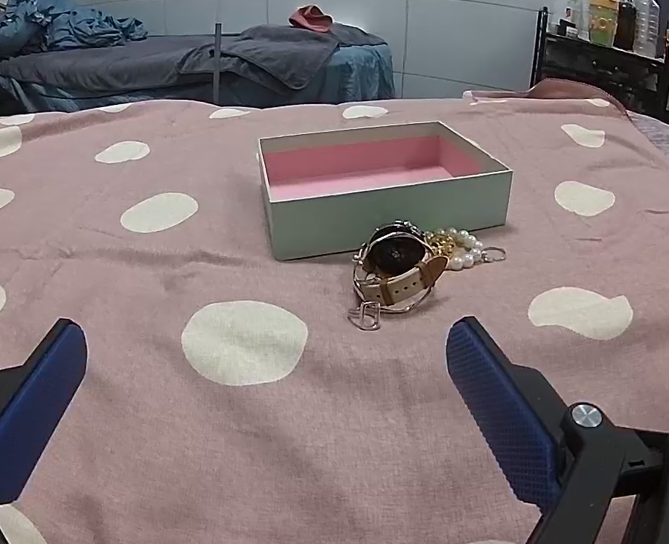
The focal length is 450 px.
Pixel (485,478) or pixel (304,60): which one is nearer the camera?
Pixel (485,478)
I want to know how far the open grey box at (385,188) is from the camera. (in m)
0.318m
How much distance lies between the watch at (400,269) and pixel (160,264), point to point in m?
0.165m
How much distance separates the camera from the pink dotted bedspread at (119,276) in m?
0.284m
How far does the camera sit from the watch at (400,269) in m?
0.291m
Say how much deeper pixel (294,117) sits than pixel (199,281). (in m)
0.322m
